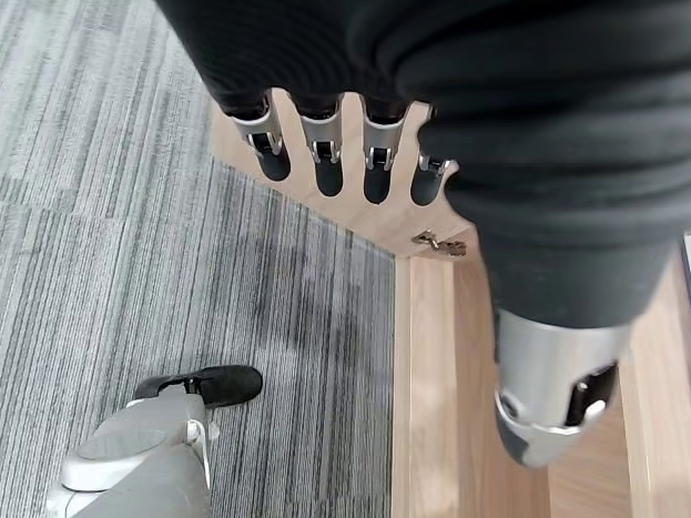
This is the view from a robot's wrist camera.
Need to know if pixel [578, 305] is further from the camera than pixel [92, 120].
(A) No
(B) Yes
=> A
Compute the depth of pixel [339, 443] in camera coordinates.
(A) 61.5 cm
(B) 32.6 cm
=> A
Tell me if pixel [195, 83] is nearer to the camera than 100 cm.
(A) No
(B) Yes
=> B
When you look at this photo, can you tell me which of the two, pixel [170, 255] or pixel [114, 480], is positioned farther away from the camera that took it?
(A) pixel [114, 480]
(B) pixel [170, 255]
=> B
